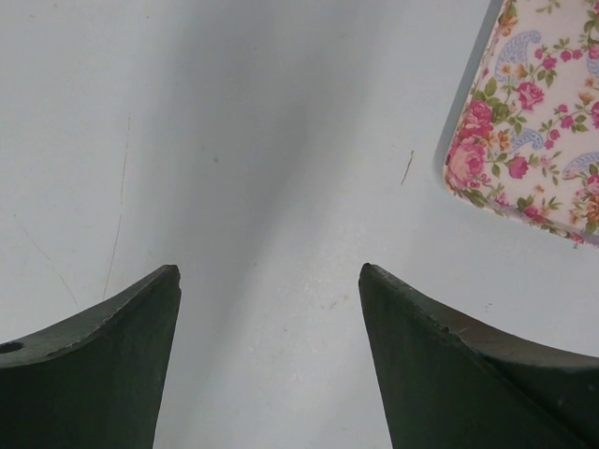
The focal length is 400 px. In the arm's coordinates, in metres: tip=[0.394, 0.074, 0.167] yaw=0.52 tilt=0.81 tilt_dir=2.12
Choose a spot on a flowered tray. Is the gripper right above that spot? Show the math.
Flowered tray: at (555, 156)
Spot straight below the gripper: (277, 233)
Gap right in the image ≈ 0.199 m
Gap up in the image ≈ 0.057 m
Image right, in the arm's axes = (cos(yaw), sin(yaw)) = (cos(0.52), sin(0.52)) = (0.868, 0.497)
Image up, in the arm's axes = (-sin(yaw), cos(yaw)) = (-0.497, 0.868)
Move = gap right × image right + gap up × image up = 0.199 × (0.868, 0.497) + 0.057 × (-0.497, 0.868) = (0.144, 0.148) m
New position = tip + move = (0.394, 0.074) + (0.144, 0.148) = (0.538, 0.222) m
Distance to move = √(0.144² + 0.148²) = 0.206 m
Lined up (within 0.02 m)? 0.206 ≥ 0.02, so no
